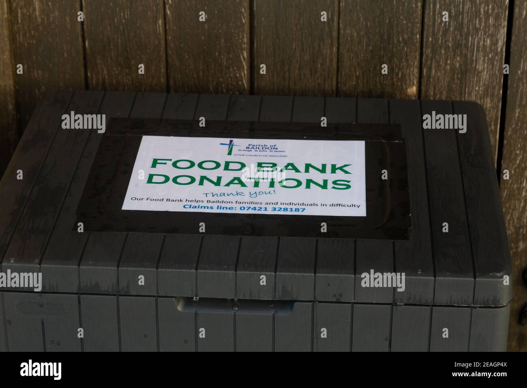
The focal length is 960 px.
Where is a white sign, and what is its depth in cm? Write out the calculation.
Location: (249, 176)
Edges: (133, 174), (365, 178)
Size in pixels = √((365 - 133)² + (178 - 174)²) = 232 px
True size ≈ 29.6 cm
Depth = focal length · true size / size in pixels = 960 · 29.6 / 232 = 122.5 cm
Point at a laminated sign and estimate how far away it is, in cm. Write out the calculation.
Location: (248, 180)
Edges: (90, 177), (406, 182)
Size in pixels = √((406 - 90)² + (182 - 177)²) = 316 px
True size ≈ 40.1 cm
Depth = focal length · true size / size in pixels = 960 · 40.1 / 316 = 121.8 cm
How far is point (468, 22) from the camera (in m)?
1.355
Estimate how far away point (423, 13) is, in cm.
135.5
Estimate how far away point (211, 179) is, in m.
1.217
